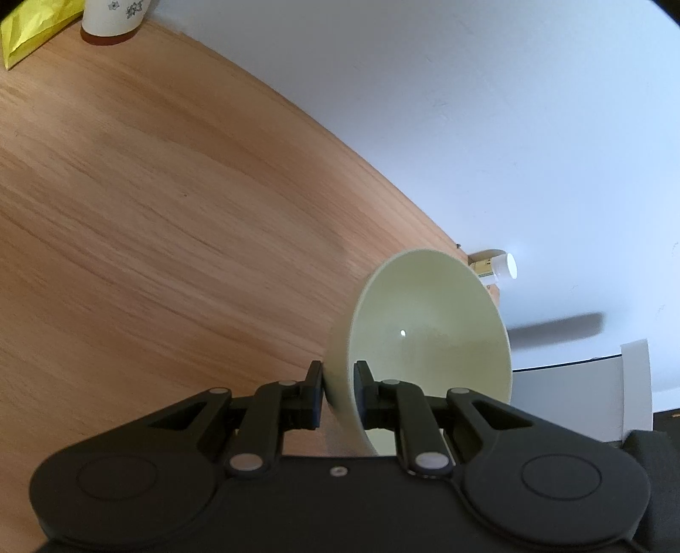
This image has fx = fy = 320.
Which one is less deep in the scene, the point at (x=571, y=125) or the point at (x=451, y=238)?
The point at (x=571, y=125).
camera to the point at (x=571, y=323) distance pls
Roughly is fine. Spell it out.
Sixty centimetres.
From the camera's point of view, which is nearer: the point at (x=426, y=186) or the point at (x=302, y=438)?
The point at (x=302, y=438).
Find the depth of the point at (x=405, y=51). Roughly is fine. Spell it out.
Twenty-two centimetres.
